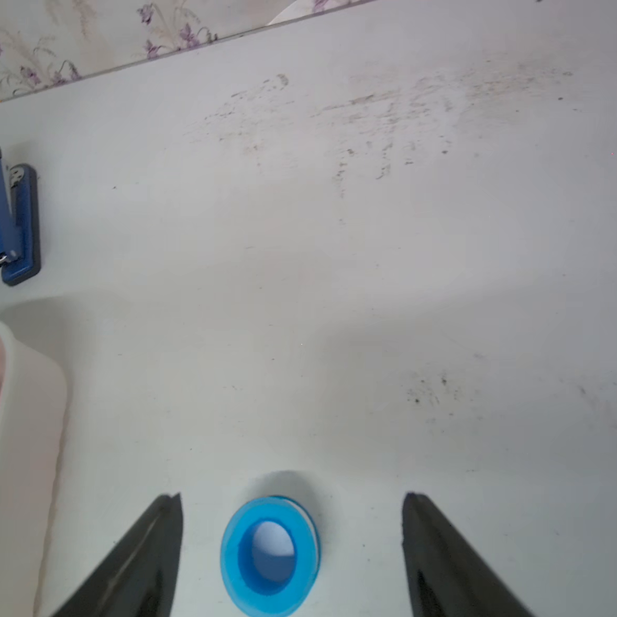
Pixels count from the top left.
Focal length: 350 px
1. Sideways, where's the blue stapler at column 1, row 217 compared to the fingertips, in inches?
Left 10.6 inches.
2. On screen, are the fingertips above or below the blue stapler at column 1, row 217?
Below.
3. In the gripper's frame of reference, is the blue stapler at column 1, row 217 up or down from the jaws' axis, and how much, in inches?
Up 0.6 inches.
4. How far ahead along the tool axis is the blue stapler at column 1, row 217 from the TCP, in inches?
10.6 inches.
